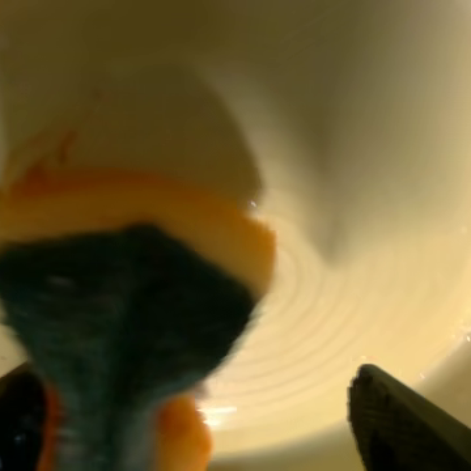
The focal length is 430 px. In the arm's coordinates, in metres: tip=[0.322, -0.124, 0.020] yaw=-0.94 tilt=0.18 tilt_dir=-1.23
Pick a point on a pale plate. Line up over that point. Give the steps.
Pale plate: pixel (397, 122)
Going straight down, the gripper lands at: (181, 321)
Error right in the picture ≈ 0.051 m
Error up in the picture ≈ 0.052 m
Picture right, in the arm's axes = (cos(yaw), sin(yaw)) = (cos(-0.94), sin(-0.94)) = (0.590, -0.808)
Picture up, in the arm's axes = (-sin(yaw), cos(yaw)) = (0.808, 0.590)
Move = error right × picture right + error up × picture up = 0.051 × (0.590, -0.808) + 0.052 × (0.808, 0.590) = (0.072, -0.011) m
New position = tip + move = (0.322, -0.124) + (0.072, -0.011) = (0.394, -0.135) m
Length of the move = √(0.072² + (-0.011)²) = 0.073 m
Lined up already (within 0.02 m)? 0.073 ≥ 0.02, so no
